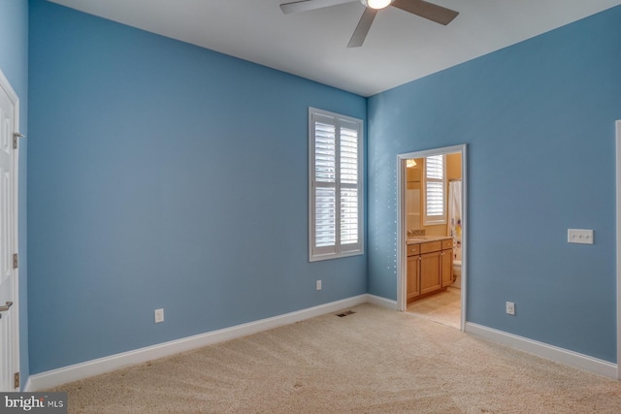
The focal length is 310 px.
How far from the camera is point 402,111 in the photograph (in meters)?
4.24

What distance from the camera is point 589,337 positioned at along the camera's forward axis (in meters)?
2.71

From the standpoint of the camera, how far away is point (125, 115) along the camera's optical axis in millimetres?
2799

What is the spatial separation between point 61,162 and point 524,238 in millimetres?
4225

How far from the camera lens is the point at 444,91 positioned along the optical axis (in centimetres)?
377

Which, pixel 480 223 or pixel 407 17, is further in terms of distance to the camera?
pixel 480 223

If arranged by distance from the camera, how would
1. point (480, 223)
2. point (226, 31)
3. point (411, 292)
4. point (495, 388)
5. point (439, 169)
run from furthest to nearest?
point (439, 169), point (411, 292), point (480, 223), point (226, 31), point (495, 388)

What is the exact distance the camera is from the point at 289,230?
12.7 ft

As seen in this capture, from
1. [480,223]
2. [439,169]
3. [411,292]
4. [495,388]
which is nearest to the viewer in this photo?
[495,388]

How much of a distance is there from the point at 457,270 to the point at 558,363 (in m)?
2.76

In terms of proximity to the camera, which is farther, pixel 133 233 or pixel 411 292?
pixel 411 292

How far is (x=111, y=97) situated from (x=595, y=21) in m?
4.20

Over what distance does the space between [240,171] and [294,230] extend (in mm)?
1001

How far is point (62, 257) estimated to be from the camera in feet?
8.28

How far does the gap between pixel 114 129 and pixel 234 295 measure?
1989 mm

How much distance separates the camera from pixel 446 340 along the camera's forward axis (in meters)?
3.35

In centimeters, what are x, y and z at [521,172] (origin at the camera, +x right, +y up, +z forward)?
(211, 35, 314)

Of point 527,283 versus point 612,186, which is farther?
point 527,283

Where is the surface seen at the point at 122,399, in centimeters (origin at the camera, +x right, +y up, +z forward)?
(-138, -142, 231)

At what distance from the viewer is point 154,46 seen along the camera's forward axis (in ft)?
9.65

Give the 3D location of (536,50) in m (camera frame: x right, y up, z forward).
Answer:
(2.17, 1.50, 3.02)

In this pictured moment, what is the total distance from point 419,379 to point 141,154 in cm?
311

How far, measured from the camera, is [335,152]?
169 inches
